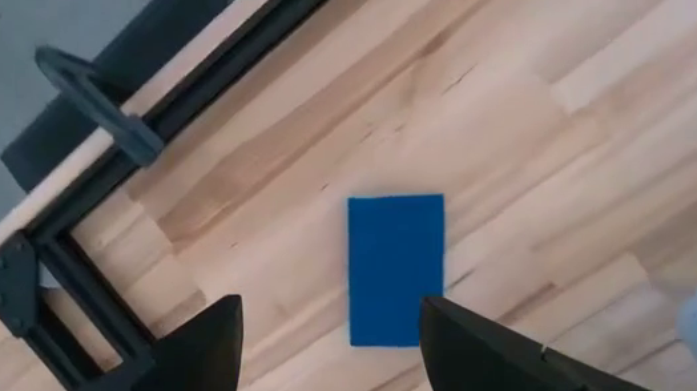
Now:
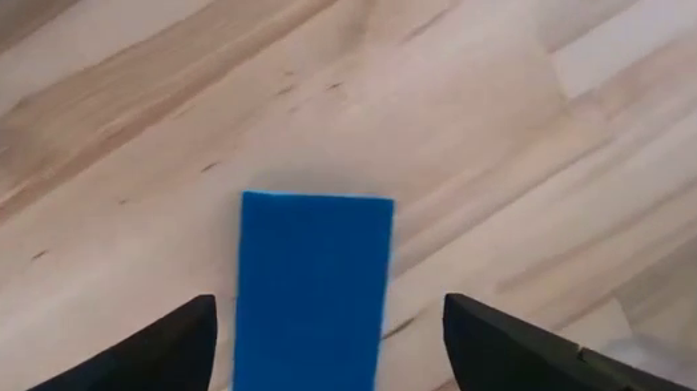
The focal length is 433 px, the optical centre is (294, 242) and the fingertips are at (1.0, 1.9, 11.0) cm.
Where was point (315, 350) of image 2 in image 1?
[400, 295]
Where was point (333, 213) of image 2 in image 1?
[403, 207]
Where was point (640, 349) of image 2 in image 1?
[658, 292]
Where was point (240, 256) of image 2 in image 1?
[348, 238]
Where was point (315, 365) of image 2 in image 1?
[401, 305]
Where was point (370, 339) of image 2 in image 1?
[437, 287]
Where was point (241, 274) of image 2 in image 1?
[350, 250]
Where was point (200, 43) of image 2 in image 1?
[314, 115]
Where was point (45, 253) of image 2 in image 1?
[236, 244]
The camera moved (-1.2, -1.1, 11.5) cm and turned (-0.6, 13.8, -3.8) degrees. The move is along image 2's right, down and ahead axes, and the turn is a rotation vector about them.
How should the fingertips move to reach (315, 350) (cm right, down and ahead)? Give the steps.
In image 1: (400, 295)
Lens distortion: small
With the camera's turn undone = (400, 295) rotated by (0.6, -13.8, 3.8) degrees = (290, 292)
Disparity in y = 292 - 350 = -58 px
Pixels from centre = 292 - 242 = 50 px
Depth = (focal length * move down - pixels from centre * move ahead) / disparity = (433 * (-1.1) - 50 * 11.5) / (-58) = (-476.3 - 575) / (-58) = -1051.3 / (-58) = 18.1 cm
Right of the camera = (x - centre x) * depth / focal length = (315 - 294) * 18.1 / 433 = 0.9 cm
Down from the camera = (y - centre y) * depth / focal length = (350 - 242) * 18.1 / 433 = 4.5 cm
From the fingertips = (right, down, depth) - fingertips = (0.9, 4.5, 18.1) - (1.0, 1.9, 11.0) = (-0.1, 2.6, 7.1) cm
Would closing now pinch that exact spot? no
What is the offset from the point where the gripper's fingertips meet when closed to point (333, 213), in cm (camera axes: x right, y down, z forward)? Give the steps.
In image 1: (403, 207)
Lens distortion: small
With the camera's turn undone = (403, 207) rotated by (0.6, -13.8, 3.8) degrees = (299, 207)
Disparity in x = 299 - 333 = -34 px
Pixels from centre = 299 - 294 = 5 px
Depth = (focal length * move right - pixels from centre * move ahead) / disparity = (433 * (-1.2) - 5 * 11.5) / (-34) = (-519.6 - 57.5) / (-34) = -577.1 / (-34) = 17.0 cm
Right of the camera = (x - centre x) * depth / focal length = (333 - 294) * 17.0 / 433 = 1.5 cm
Down from the camera = (y - centre y) * depth / focal length = (213 - 242) * 17.0 / 433 = -1.1 cm
From the fingertips = (right, down, depth) - fingertips = (1.5, -1.1, 17.0) - (1.0, 1.9, 11.0) = (0.5, -3.0, 6.0) cm
Would closing now pinch that exact spot? no
